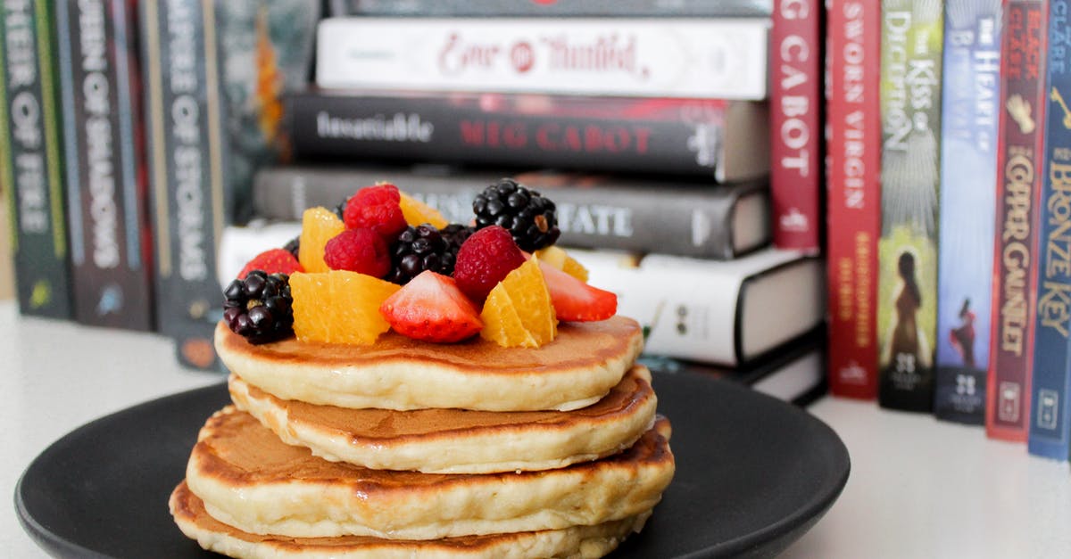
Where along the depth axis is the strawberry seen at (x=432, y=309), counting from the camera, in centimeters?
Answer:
Its depth is about 54.0 cm.
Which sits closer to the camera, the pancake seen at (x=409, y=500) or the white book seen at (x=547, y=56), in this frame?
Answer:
The pancake is nearer.
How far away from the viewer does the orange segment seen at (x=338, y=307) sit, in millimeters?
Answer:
Close to 551 mm.
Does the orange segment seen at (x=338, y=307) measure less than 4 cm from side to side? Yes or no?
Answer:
Yes
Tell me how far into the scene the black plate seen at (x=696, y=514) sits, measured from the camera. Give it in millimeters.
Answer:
It's roughly 569 mm from the lens.
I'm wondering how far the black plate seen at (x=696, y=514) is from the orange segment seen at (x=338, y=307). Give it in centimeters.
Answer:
About 12.0 cm, straight-line.
